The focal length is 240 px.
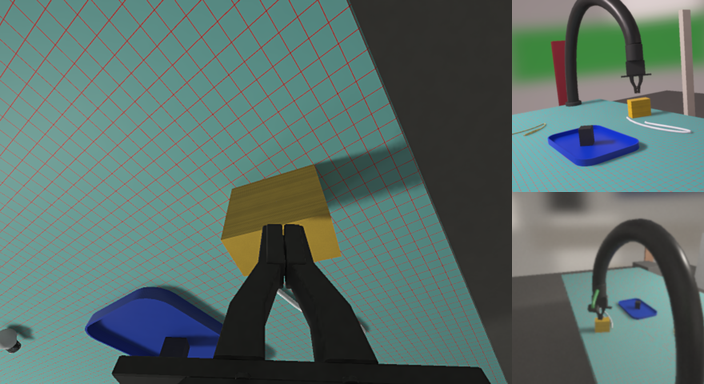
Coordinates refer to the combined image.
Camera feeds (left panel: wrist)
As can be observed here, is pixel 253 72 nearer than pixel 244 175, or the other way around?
pixel 253 72

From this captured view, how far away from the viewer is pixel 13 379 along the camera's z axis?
21.89 inches

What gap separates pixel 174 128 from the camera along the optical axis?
19.9 centimetres

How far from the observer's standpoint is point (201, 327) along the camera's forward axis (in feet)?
1.242

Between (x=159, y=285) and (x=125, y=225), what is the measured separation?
10.8 centimetres

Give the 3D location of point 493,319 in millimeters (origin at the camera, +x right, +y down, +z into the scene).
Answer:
(1690, 909, 1725)

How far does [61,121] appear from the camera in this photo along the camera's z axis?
20.0 centimetres

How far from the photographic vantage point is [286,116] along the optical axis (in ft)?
0.624

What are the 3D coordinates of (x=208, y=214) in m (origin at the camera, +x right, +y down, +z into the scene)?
(-0.048, 0.024, 0.251)

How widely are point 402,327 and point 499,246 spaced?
4.838ft

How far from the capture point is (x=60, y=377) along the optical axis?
535mm

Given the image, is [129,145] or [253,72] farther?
[129,145]

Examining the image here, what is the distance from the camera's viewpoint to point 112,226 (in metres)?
0.266

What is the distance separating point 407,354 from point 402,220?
1.035ft

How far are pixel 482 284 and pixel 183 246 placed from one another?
2.004 metres

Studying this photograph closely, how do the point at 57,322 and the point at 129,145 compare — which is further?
the point at 57,322

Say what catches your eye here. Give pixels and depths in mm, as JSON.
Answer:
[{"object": "tray", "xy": [153, 324], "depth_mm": 379}, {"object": "block", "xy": [278, 206], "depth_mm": 182}, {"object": "bulb", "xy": [9, 341], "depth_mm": 397}]

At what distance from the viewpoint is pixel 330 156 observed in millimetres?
208
